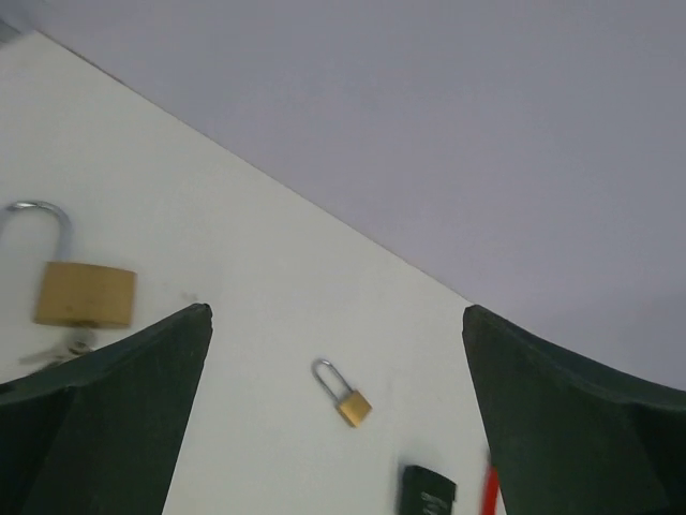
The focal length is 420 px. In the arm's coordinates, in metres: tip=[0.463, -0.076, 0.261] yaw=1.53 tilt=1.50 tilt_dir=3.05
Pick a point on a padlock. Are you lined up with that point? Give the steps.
Padlock: at (354, 407)
Spot straight below the gripper: (161, 442)
Offset right in the image ≈ 0.173 m
Offset up in the image ≈ 0.051 m
Image right, in the arm's axes = (cos(yaw), sin(yaw)) = (cos(1.53), sin(1.53)) = (0.041, 0.999)
Image up, in the arm's axes = (-sin(yaw), cos(yaw)) = (-0.999, 0.041)
Move = offset right × image right + offset up × image up = 0.173 × (0.041, 0.999) + 0.051 × (-0.999, 0.041) = (-0.044, 0.175) m
New position = tip + move = (0.463, -0.076) + (-0.044, 0.175) = (0.419, 0.099) m
Length of the move = √((-0.044)² + 0.175²) = 0.180 m
Lined up (within 0.02 m)? 0.180 ≥ 0.02, so no
